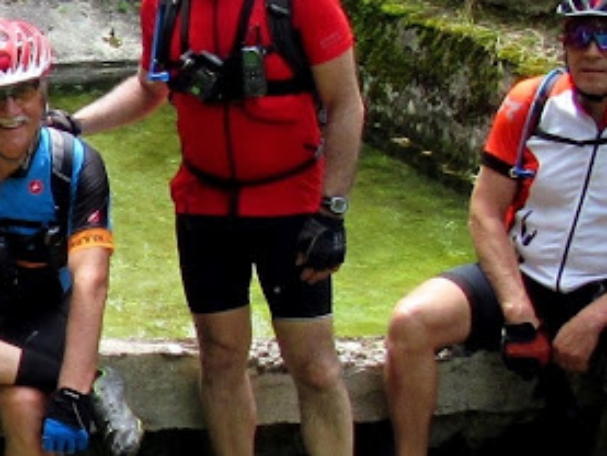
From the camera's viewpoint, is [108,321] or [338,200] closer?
[338,200]

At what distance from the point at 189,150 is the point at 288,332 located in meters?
0.56

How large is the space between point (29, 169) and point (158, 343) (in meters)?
0.85

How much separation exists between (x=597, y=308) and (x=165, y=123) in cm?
450

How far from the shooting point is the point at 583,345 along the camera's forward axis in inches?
197

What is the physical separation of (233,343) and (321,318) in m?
0.27

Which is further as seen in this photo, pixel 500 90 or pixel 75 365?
pixel 500 90

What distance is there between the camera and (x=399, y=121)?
9.11 metres

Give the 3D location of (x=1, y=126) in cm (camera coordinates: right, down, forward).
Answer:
(-77, -26, 456)

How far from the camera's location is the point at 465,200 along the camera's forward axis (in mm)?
8215

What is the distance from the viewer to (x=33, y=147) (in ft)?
15.3

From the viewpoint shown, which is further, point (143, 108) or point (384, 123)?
point (384, 123)

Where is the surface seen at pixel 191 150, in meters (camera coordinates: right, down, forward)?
(-0.30, -0.21, 4.79)

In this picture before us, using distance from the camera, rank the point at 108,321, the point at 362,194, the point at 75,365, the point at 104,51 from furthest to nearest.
1. the point at 104,51
2. the point at 362,194
3. the point at 108,321
4. the point at 75,365

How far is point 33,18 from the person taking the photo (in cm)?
1044

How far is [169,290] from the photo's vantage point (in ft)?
21.9

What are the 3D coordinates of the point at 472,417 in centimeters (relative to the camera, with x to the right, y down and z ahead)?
(53, 60, 554)

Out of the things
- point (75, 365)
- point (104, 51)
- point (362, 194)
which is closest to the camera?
point (75, 365)

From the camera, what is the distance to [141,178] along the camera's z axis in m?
8.14

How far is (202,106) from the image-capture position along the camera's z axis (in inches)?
185

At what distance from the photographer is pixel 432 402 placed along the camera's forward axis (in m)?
5.20

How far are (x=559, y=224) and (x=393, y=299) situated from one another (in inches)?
64.8

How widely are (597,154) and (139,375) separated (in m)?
1.48
